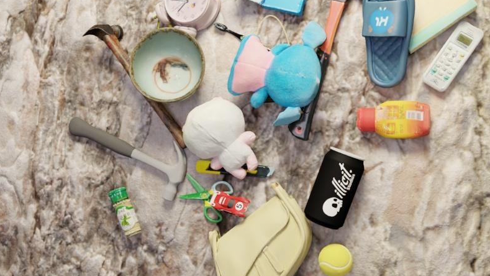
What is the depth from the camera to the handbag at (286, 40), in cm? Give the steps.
Edges: (259, 20), (272, 101)
Physical span across the line of sight ≈ 17.0 cm
Apparent span = √((272 − 259)² + (101 − 20)²) = 82 px
Focal length ≈ 570 px
Distance = focal length × physical span ÷ apparent span = 570 × 17.0 ÷ 82 = 118.2 cm
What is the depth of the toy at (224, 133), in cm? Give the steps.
Edges: (188, 113), (257, 165)
Physical span across the line of sight ≈ 17.9 cm
Apparent span = √((257 − 188)² + (165 − 113)²) = 86 px
Distance = focal length × physical span ÷ apparent span = 570 × 17.9 ÷ 86 = 118.6 cm
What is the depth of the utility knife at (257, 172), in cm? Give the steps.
Edges: (195, 165), (273, 172)
Physical span across the line of sight ≈ 16.6 cm
Apparent span = √((273 − 195)² + (172 − 165)²) = 78 px
Distance = focal length × physical span ÷ apparent span = 570 × 16.6 ÷ 78 = 121.3 cm
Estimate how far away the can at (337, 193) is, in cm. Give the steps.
Edges: (348, 152), (320, 225)
Physical span across the line of sight ≈ 15.1 cm
Apparent span = √((348 − 320)² + (225 − 152)²) = 78 px
Distance = focal length × physical span ÷ apparent span = 570 × 15.1 ÷ 78 = 110.3 cm
